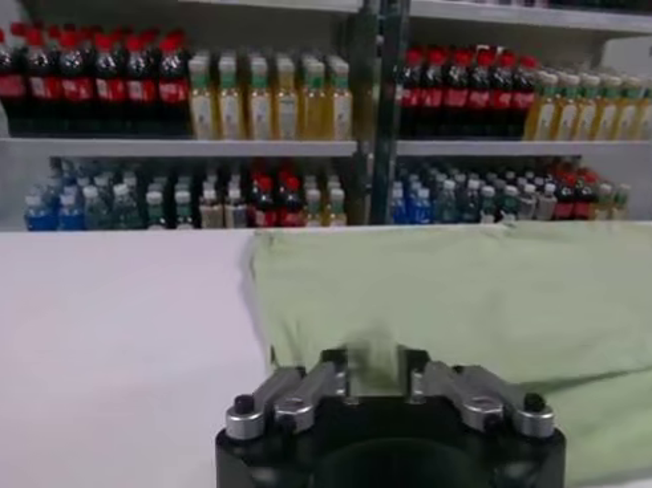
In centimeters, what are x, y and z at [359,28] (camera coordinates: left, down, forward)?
(-8.7, -55.6, 113.3)

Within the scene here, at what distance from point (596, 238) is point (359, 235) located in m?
0.299

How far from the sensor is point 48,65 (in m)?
1.042

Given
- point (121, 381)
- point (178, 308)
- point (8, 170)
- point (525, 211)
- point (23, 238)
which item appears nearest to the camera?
point (121, 381)

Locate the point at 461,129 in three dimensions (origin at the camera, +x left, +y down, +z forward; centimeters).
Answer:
(-39.7, -33.5, 126.5)

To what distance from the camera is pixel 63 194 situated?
47.91 inches

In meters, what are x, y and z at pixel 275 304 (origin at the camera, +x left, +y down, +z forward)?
(0.043, 0.052, 0.382)

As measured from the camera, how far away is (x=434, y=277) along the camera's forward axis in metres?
0.433

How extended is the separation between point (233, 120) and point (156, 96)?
0.190 m

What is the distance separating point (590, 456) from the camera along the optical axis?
0.836 feet

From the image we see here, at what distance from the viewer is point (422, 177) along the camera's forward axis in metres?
1.446

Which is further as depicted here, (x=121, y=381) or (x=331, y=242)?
(x=331, y=242)

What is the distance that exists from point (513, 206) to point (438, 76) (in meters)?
0.473

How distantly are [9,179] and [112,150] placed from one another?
334mm

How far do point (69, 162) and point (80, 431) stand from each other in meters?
1.313

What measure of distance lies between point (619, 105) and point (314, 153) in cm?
95.1

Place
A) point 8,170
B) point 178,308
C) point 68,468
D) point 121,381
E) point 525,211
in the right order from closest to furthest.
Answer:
point 68,468 < point 121,381 < point 178,308 < point 8,170 < point 525,211

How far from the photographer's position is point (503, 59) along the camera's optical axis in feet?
4.029

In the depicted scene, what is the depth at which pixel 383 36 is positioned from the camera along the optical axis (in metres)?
1.023

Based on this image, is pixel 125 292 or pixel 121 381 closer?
pixel 121 381

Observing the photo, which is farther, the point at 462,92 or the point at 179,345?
the point at 462,92

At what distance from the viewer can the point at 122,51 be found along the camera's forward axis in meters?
1.070

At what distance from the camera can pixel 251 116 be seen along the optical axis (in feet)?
3.795
